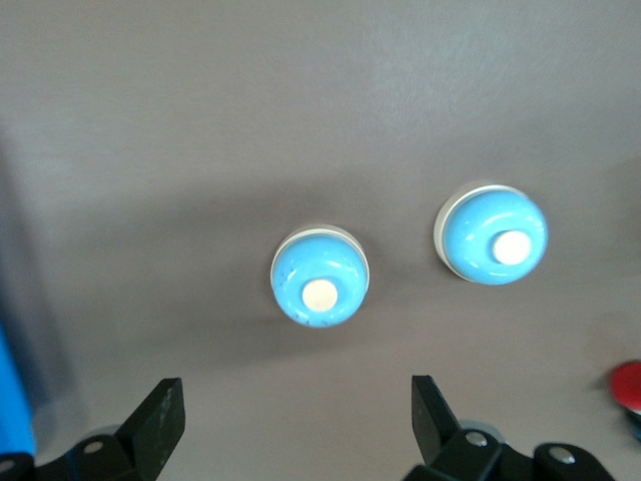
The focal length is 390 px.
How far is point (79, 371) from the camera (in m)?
0.28
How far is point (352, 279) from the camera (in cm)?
21.8
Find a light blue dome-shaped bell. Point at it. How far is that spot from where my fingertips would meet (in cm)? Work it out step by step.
Where the fingertips would meet: at (297, 383), depth ≈ 16.4 cm
Light blue dome-shaped bell: at (318, 266), depth ≈ 21.4 cm
Ahead = object depth - fingertip depth = 21.4 - 16.4 = 5.0 cm
Right of the fingertips ≈ 0.9 cm
Down from the fingertips ≈ -4.7 cm
Straight-line distance = √(ahead² + right² + down²) = √(5.0² + 0.9² + (-4.7)²) = 6.9 cm
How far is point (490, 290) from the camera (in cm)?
26.2
